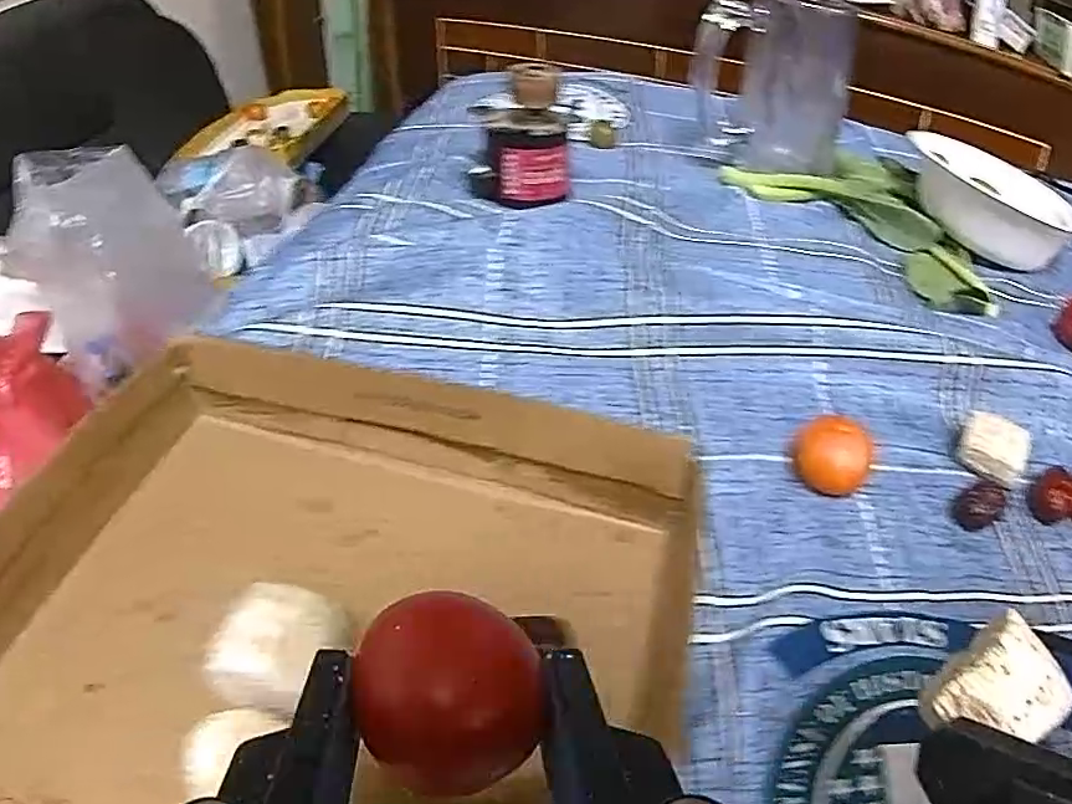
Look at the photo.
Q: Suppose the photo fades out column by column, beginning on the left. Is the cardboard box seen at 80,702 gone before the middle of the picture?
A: yes
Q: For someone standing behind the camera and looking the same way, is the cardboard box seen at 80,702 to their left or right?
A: left
